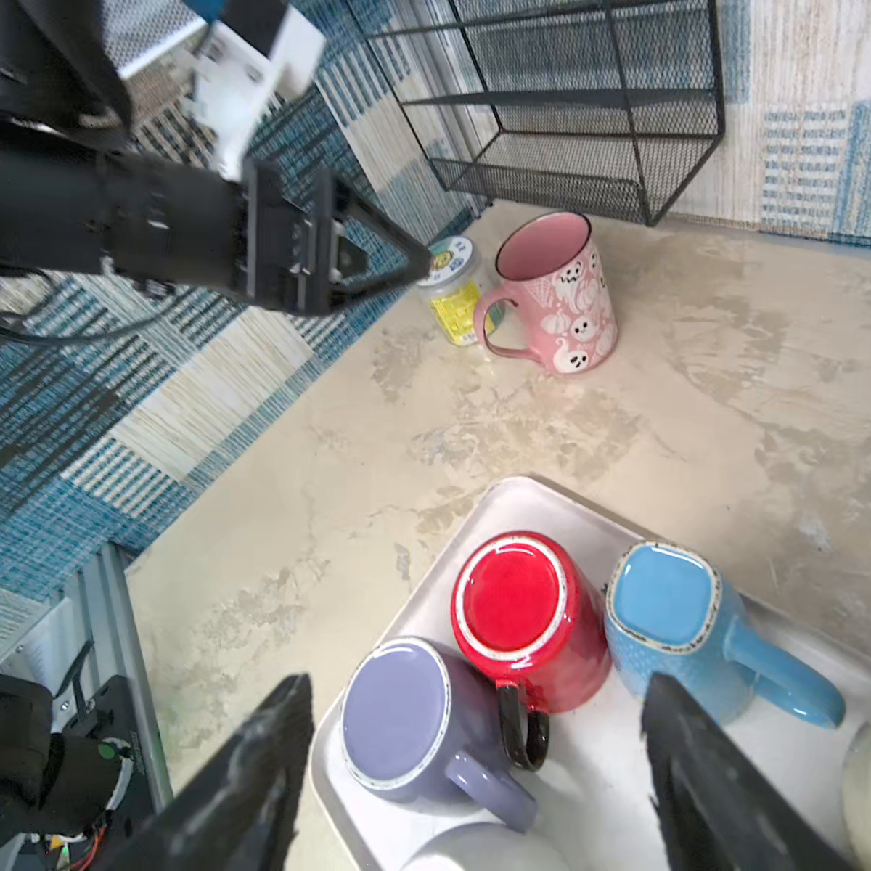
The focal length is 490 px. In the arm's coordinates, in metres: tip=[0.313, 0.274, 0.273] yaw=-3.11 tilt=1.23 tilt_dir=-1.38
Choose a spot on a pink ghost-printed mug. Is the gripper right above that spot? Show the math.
Pink ghost-printed mug: pixel (556, 349)
Spot straight below the gripper: (654, 829)
Offset right in the picture ≈ -0.003 m
Offset up in the picture ≈ 0.331 m
Picture right, in the arm's axes = (cos(yaw), sin(yaw)) = (cos(-3.11), sin(-3.11)) = (-1.000, -0.032)
Picture up, in the arm's axes = (-sin(yaw), cos(yaw)) = (0.032, -1.000)
Move = offset right × picture right + offset up × picture up = -0.003 × (-1.000, -0.032) + 0.331 × (0.032, -1.000) = (0.014, -0.331) m
Target = tip + move = (0.313, 0.274) + (0.014, -0.331) = (0.327, -0.057) m
Distance to move = √(0.014² + (-0.331)²) = 0.331 m
Lined up (within 0.02 m)? 0.331 ≥ 0.02, so no
